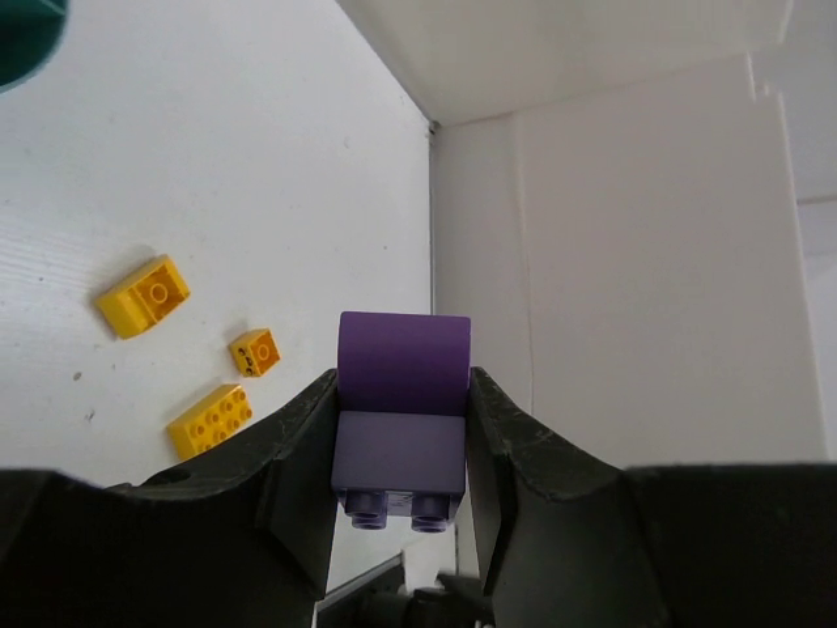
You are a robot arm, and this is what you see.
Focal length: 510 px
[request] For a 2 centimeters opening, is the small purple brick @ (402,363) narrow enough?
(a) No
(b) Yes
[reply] (a)
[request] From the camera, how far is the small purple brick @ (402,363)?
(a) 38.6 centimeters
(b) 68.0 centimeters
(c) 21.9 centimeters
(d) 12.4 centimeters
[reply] (d)
